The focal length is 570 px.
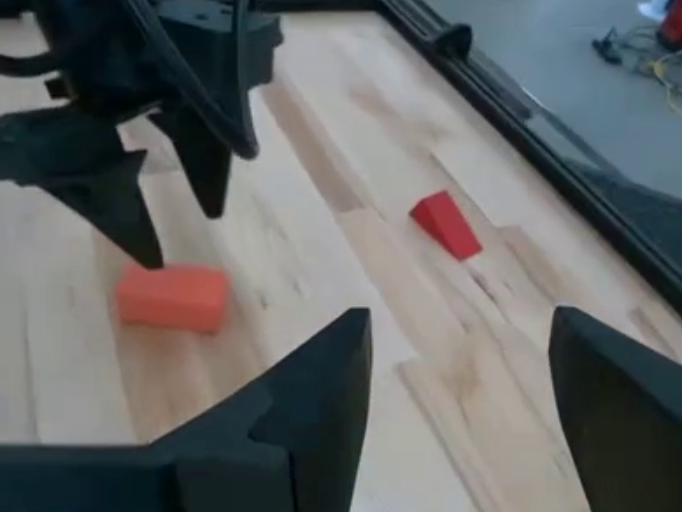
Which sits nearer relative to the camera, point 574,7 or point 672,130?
point 672,130

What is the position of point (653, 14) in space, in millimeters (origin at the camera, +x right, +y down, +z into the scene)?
(2054, -1591, 3467)

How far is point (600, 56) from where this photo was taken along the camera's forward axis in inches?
119.26

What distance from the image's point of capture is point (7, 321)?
370mm

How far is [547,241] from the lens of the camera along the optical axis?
18.95 inches

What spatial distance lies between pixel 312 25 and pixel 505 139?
303mm

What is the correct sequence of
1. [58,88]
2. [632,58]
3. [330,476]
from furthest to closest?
[632,58], [58,88], [330,476]

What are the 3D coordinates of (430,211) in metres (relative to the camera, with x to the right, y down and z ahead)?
(0.074, -0.037, 0.462)

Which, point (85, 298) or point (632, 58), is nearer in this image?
point (85, 298)

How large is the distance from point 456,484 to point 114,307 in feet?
0.79

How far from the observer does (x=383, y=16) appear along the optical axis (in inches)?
30.46

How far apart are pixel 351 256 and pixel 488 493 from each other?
0.20m

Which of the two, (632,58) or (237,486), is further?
(632,58)

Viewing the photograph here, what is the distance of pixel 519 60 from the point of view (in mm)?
2832

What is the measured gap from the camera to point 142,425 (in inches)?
13.03

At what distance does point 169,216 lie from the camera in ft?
1.48

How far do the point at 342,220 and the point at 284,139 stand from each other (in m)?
0.12

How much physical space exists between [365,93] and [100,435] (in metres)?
0.43

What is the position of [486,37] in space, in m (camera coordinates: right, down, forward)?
(0.790, -1.184, 2.971)

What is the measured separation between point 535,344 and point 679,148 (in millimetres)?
2505

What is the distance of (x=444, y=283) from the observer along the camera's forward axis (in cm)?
43.2

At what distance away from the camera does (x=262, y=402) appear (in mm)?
70

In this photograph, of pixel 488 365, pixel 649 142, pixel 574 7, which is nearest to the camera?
pixel 488 365
